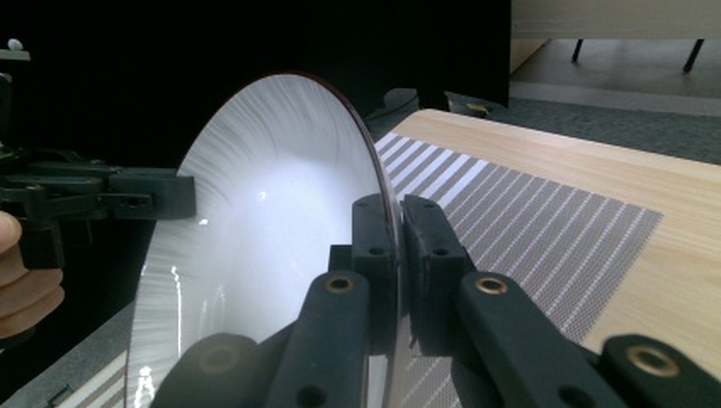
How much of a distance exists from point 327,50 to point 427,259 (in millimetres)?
1353

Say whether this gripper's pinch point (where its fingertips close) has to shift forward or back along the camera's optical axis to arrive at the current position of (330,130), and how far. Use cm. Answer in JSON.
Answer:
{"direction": "forward", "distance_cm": 4.5}

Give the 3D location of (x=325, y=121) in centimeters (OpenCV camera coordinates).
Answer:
(-1.4, -3.5, 15.8)

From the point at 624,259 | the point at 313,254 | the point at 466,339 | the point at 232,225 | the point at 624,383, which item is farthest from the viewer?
the point at 624,259

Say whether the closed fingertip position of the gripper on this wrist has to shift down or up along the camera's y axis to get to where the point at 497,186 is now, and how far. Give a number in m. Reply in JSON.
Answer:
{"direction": "up", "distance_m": 0.025}

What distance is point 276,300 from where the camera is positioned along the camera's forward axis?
0.177m

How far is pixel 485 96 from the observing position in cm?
136.9

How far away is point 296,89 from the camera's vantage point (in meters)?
0.165

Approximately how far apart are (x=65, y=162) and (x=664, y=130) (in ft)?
5.088

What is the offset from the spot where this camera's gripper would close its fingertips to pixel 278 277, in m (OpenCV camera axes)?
(-0.048, 0.028, 0.067)

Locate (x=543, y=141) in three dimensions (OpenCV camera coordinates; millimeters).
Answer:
(189, -64, 377)

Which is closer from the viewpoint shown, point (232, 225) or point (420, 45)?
point (232, 225)

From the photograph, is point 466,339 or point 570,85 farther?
point 570,85

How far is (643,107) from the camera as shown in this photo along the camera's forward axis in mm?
1305

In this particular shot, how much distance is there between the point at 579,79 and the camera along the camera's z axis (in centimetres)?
155.3

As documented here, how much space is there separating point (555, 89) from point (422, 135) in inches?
54.70

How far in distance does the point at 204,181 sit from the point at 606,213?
0.974 ft

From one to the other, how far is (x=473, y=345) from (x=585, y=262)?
0.813 ft

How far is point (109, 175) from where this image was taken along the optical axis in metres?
0.188

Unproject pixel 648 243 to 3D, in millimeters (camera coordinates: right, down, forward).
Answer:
(208, 29, 263)

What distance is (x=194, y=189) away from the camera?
19.9 cm

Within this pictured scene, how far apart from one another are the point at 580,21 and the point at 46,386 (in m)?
2.150

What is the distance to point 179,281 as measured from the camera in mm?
198

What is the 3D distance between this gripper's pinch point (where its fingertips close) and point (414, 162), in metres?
0.321

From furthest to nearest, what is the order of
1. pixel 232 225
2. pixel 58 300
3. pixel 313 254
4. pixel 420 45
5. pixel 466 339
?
pixel 420 45 > pixel 58 300 > pixel 232 225 > pixel 313 254 > pixel 466 339

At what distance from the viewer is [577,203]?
1.013 feet

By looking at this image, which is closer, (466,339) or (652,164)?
(466,339)
